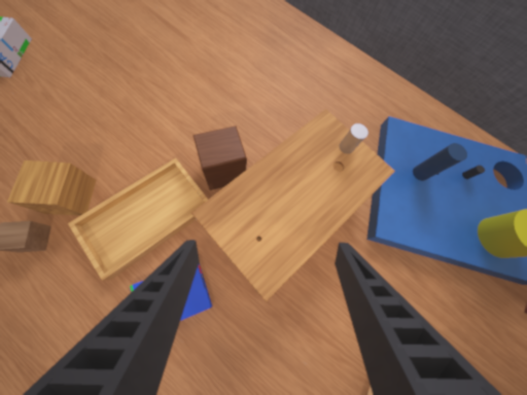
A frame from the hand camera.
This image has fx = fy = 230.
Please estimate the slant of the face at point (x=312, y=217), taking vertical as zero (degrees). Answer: 90°
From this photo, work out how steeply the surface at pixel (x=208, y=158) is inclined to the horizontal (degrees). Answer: 0°
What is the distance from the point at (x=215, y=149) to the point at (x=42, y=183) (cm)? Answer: 15.4 cm
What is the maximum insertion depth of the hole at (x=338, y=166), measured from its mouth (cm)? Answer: 0.3 cm
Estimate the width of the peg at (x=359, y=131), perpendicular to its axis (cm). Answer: 1.4 cm
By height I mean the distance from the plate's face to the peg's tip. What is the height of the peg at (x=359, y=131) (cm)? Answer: 2.5 cm
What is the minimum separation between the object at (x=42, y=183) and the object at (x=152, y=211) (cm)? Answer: 0.5 cm
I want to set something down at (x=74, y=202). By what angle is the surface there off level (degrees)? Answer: 90°
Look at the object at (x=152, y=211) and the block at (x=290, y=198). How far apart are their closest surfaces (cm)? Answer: 1.3 cm
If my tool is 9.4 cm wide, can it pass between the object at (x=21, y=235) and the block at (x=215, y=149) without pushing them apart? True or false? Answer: true
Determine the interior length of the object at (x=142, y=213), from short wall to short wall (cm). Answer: 10.8 cm
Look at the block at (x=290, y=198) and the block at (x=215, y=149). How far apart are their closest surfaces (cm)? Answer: 1.3 cm
